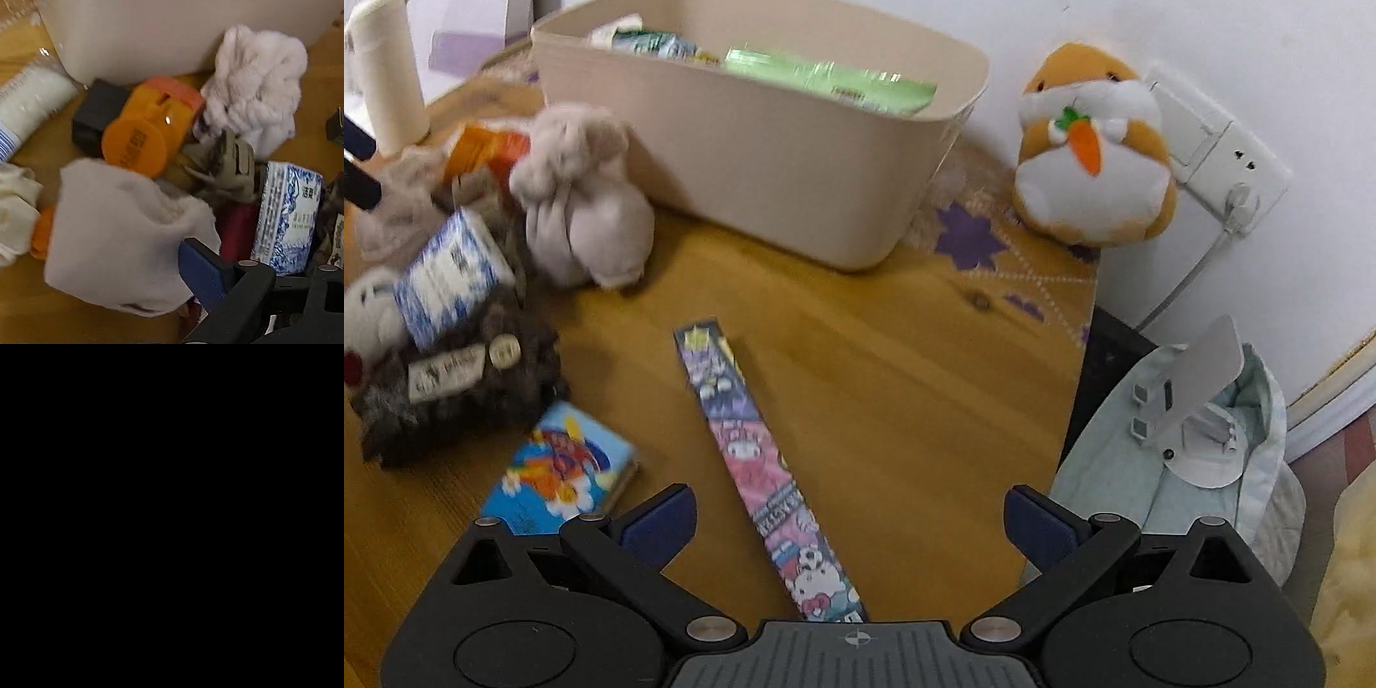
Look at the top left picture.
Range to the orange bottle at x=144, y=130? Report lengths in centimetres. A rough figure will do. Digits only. 19
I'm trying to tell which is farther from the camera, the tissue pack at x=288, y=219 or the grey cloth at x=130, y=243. tissue pack
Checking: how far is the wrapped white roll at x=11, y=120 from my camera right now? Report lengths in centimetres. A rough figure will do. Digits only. 22
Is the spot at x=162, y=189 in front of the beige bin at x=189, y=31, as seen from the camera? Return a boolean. True
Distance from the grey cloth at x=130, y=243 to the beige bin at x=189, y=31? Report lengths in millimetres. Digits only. 147
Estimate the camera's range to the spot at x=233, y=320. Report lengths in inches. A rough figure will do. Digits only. 3
